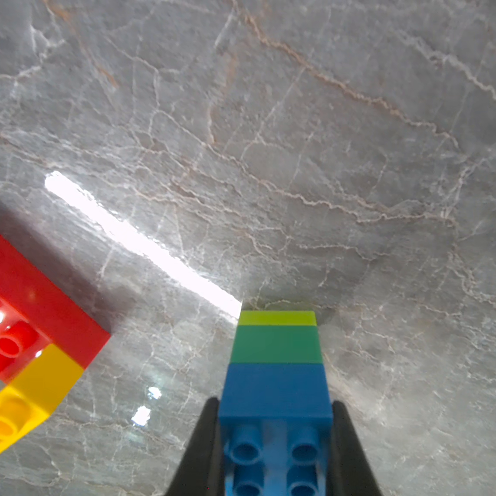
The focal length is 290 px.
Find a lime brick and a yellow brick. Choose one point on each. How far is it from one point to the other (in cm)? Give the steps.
Lime brick: pixel (277, 318), depth ~ 11.8 cm
Yellow brick: pixel (29, 397), depth ~ 9.5 cm
Offset in the image plane ~ 8.3 cm
Depth offset = 11.8 - 9.5 = 2.3 cm
Straight-line distance = sqrt(offset in the image plane**2 + depth offset**2) = sqrt(8.3**2 + 2.3**2) = 8.6 cm
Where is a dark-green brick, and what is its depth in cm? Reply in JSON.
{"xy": [275, 345], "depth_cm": 10.4}
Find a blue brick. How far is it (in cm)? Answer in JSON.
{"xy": [275, 388], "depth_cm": 8.8}
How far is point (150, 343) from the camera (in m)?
0.130
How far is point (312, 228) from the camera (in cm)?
11.1
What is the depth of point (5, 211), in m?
0.109
